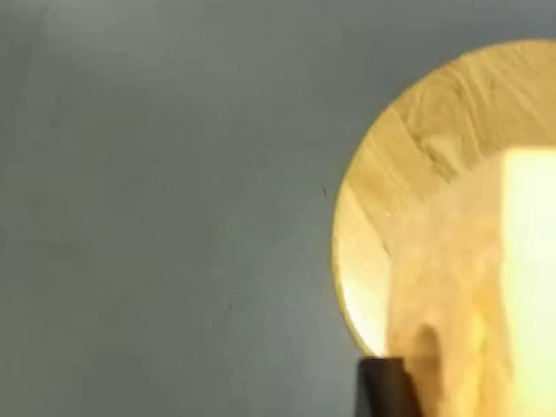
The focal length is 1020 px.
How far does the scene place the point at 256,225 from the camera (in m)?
1.771

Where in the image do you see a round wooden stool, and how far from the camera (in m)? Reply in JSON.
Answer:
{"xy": [467, 114], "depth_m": 0.921}

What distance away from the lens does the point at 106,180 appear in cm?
193.8

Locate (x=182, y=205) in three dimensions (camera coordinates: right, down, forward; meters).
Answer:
(-0.172, -0.005, 1.848)

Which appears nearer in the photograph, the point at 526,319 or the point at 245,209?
the point at 526,319

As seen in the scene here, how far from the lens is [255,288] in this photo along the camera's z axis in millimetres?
1745

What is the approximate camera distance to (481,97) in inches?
36.12

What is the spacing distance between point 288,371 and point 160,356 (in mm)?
256

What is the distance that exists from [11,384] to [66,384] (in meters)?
0.132

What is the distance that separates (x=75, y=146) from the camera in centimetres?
198.8

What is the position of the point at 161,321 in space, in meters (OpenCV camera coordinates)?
(-0.209, 0.204, 1.819)

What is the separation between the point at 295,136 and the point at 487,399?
1662mm

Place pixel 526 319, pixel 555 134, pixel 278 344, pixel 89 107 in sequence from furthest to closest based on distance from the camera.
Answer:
1. pixel 89 107
2. pixel 278 344
3. pixel 555 134
4. pixel 526 319

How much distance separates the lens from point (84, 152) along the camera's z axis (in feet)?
6.479

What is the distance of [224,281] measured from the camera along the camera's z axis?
1.776 metres

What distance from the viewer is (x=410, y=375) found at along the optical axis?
0.154m

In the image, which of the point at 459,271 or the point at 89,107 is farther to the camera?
the point at 89,107

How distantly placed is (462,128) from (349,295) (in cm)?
18.5
